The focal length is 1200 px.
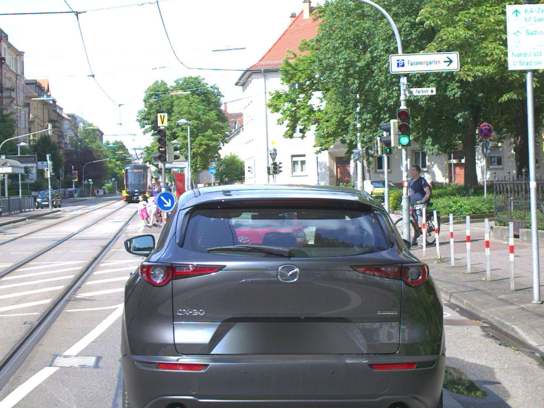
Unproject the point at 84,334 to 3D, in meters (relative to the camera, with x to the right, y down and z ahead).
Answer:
(-1.90, 1.32, 12.20)

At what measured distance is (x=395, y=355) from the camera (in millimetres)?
6101

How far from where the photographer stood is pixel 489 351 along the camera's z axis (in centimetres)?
1150

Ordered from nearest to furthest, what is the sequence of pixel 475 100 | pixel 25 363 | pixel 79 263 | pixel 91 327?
pixel 25 363 < pixel 91 327 < pixel 79 263 < pixel 475 100

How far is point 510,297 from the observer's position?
1539 cm

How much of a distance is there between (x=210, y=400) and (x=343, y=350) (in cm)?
72

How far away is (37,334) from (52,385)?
3251 mm

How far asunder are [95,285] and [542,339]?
811 centimetres

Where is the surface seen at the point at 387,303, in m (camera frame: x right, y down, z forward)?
(0.59, 0.50, 6.12)

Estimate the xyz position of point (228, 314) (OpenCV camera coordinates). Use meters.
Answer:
(-0.22, 0.56, 6.09)

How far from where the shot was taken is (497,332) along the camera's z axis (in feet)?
45.7

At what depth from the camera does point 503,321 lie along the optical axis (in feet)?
44.3

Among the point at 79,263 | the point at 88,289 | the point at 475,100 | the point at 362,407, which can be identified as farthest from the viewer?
the point at 475,100

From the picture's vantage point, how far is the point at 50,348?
11229 mm

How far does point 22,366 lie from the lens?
1024 cm

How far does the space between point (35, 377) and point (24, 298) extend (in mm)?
6995

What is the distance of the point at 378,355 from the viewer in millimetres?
6152

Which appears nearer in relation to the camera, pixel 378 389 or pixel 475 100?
pixel 378 389

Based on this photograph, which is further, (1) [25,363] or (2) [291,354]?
(1) [25,363]

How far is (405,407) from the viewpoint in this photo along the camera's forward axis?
6053 millimetres

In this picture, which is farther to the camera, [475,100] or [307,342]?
[475,100]

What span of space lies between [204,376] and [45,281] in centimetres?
1332

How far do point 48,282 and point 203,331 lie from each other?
13.1 m
